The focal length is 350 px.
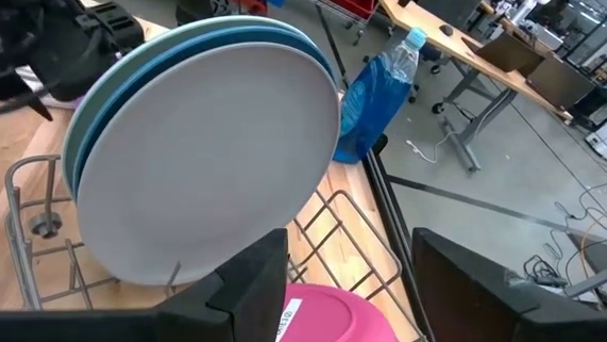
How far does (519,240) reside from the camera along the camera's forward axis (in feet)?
8.244

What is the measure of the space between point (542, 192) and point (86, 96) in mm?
3948

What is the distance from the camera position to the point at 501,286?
0.066 m

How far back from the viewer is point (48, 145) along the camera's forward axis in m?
0.426

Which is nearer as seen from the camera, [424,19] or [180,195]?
[180,195]

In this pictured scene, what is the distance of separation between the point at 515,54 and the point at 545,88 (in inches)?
16.86

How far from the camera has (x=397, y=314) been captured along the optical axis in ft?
1.632

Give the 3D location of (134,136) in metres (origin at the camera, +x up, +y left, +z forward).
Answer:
(0.024, 0.117, 0.243)

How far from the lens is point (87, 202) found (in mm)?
247

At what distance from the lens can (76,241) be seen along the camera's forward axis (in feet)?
1.211

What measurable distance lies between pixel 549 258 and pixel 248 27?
10.156 ft

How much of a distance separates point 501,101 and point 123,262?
3239 mm

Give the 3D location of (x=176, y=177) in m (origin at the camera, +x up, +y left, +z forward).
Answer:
(-0.006, 0.108, 0.297)

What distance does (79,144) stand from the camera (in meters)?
0.235

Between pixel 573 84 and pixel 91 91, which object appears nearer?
pixel 91 91

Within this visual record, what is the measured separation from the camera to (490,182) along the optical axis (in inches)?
114.35

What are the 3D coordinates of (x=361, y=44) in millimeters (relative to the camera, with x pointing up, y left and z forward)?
(1349, -629, 3661)

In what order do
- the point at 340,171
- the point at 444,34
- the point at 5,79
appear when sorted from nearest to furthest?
the point at 5,79 → the point at 340,171 → the point at 444,34

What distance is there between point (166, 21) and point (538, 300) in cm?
263.4

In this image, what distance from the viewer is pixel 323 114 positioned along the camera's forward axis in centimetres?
35.0

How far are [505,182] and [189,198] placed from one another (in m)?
3.334

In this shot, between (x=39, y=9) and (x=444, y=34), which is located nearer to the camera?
(x=39, y=9)

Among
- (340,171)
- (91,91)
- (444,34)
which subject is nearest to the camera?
(91,91)
